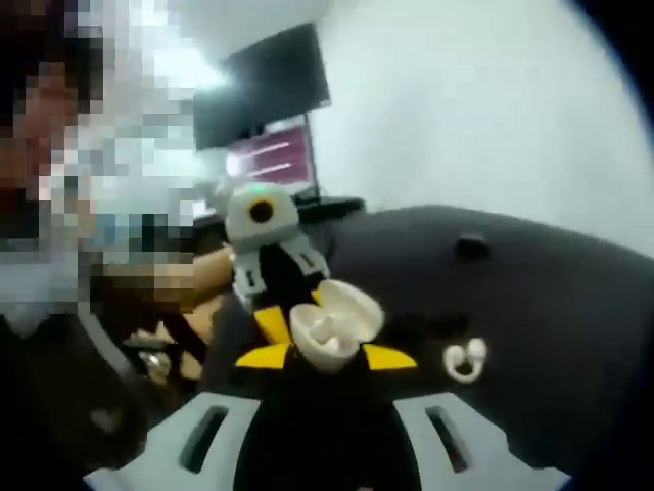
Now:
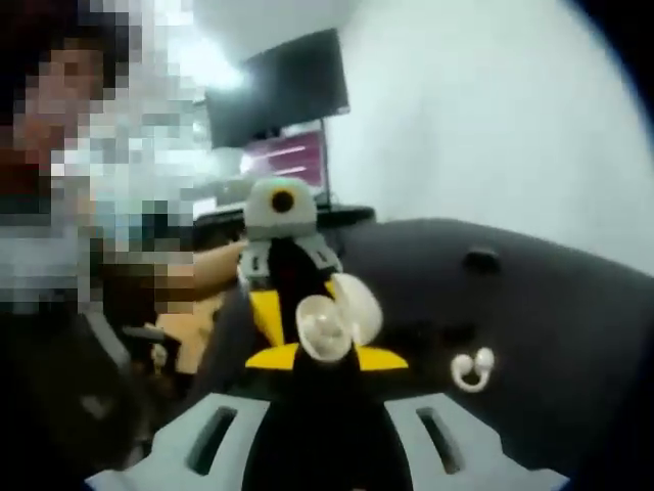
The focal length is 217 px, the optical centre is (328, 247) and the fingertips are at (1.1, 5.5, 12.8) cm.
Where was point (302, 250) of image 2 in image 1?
[288, 255]
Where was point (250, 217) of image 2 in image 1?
[232, 230]
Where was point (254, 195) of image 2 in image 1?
[233, 208]
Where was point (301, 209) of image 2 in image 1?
[282, 216]
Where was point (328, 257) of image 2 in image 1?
[315, 261]
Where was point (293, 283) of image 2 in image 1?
[281, 285]
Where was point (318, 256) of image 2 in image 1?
[304, 261]
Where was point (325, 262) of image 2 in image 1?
[312, 267]
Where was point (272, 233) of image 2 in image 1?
[254, 243]
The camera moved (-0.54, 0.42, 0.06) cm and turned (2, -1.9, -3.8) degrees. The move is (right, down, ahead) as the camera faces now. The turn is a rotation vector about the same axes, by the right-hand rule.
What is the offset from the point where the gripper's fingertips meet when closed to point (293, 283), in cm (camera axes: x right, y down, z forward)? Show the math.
Same point in image 1: (281, 285)
Lens distortion: small
Corrected for the turn = (281, 285) rotated by (-2, 1.9, 3.8) degrees = (286, 290)
Parallax in x = 286 − 293 = -7 px, too small to triangulate
Depth by eye ≈ 18.6 cm
Right of the camera = (x − centre x) × depth ÷ focal length = (293 − 328) × 18.6 ÷ 217 = -3.0 cm
Down from the camera = (y − centre y) × depth ÷ focal length = (283 − 247) × 18.6 ÷ 217 = 3.1 cm
From the fingertips = (right, down, depth) − fingertips = (-3.0, 3.1, 18.6) − (1.1, 5.5, 12.8) = (-4.1, -2.4, 5.8) cm
If I closed now, would that point be between the fingertips? no
